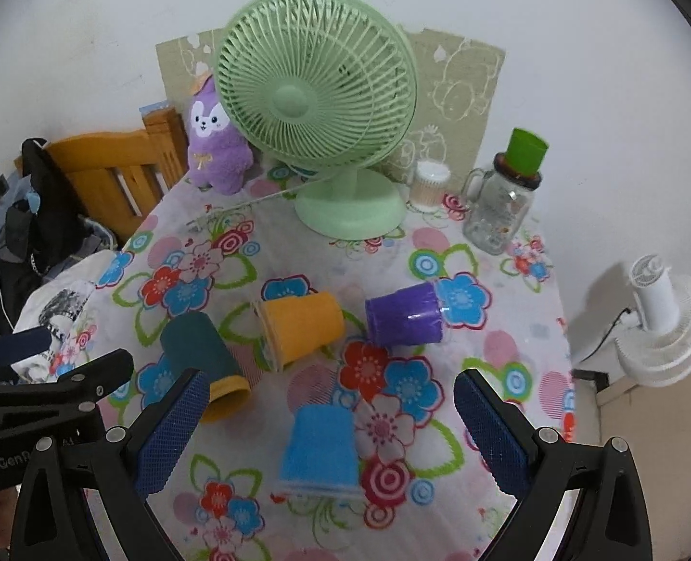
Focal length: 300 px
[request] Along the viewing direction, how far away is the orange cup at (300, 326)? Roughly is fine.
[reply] About 270 mm from the camera.
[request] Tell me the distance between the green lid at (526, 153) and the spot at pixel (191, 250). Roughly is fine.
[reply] I get 482 mm.
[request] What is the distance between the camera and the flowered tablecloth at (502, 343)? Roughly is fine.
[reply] About 326 mm.
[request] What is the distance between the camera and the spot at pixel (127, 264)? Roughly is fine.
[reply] Close to 379 mm.
